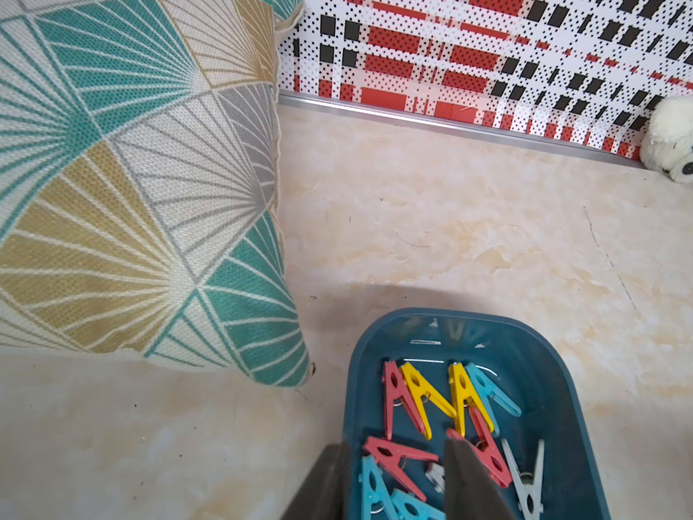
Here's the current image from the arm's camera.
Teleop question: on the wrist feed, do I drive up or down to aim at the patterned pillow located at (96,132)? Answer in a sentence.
In image space, the end effector points at the patterned pillow after moving up.
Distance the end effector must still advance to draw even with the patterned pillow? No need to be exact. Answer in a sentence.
Measured along the approach axis, the fingertips are short of the patterned pillow by 4 inches.
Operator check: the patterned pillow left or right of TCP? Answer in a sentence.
With the gripper as reference, the patterned pillow sits to the left.
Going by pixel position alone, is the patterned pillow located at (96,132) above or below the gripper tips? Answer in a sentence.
In the 2D image, the patterned pillow located at (96,132) is above the gripper tips.
